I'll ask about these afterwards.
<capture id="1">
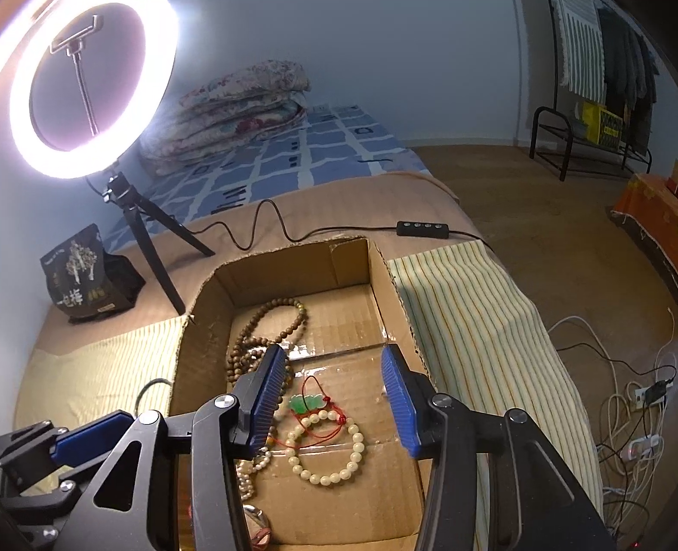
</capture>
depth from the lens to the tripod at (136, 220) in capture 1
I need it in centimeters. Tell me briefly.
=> About 26 cm.
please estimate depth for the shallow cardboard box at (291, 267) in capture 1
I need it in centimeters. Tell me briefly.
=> Looks like 26 cm.
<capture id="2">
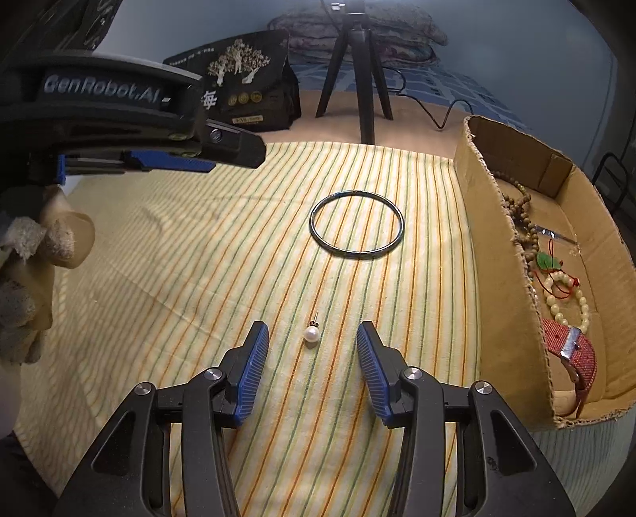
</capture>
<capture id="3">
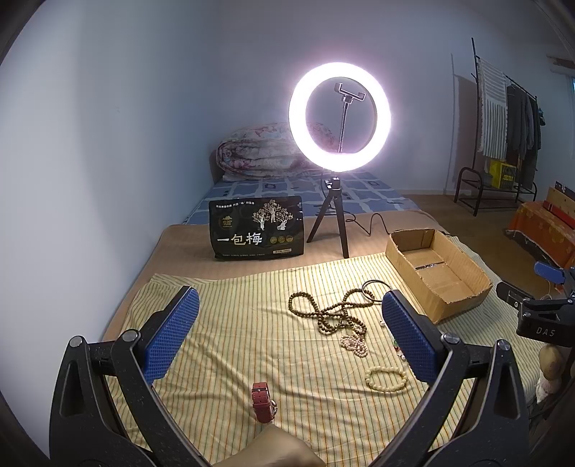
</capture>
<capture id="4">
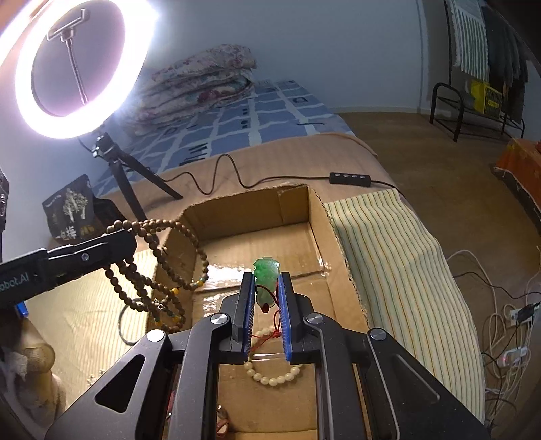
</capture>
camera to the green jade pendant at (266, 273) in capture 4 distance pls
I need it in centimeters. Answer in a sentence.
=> The depth is 12 cm.
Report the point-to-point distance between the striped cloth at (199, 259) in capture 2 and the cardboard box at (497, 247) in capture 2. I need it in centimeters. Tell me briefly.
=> Best guess: 19 cm.
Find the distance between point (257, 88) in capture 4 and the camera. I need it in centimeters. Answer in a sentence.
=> Point (257, 88) in capture 4 sits about 107 cm away.
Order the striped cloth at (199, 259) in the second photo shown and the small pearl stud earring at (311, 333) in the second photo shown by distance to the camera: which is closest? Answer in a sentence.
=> The small pearl stud earring is nearer.
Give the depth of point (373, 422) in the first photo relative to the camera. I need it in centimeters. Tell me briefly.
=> 18 cm or so.
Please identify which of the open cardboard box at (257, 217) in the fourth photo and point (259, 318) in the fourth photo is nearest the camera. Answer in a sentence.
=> Point (259, 318) in the fourth photo is closer.
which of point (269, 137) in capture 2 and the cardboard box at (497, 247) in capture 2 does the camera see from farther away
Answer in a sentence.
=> My answer is point (269, 137) in capture 2.
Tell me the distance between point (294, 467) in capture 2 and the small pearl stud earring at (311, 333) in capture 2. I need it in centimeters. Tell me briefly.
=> Best guess: 7 cm.
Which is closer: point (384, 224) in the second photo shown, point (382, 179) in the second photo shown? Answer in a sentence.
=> Pretty sure it's point (384, 224) in the second photo shown.
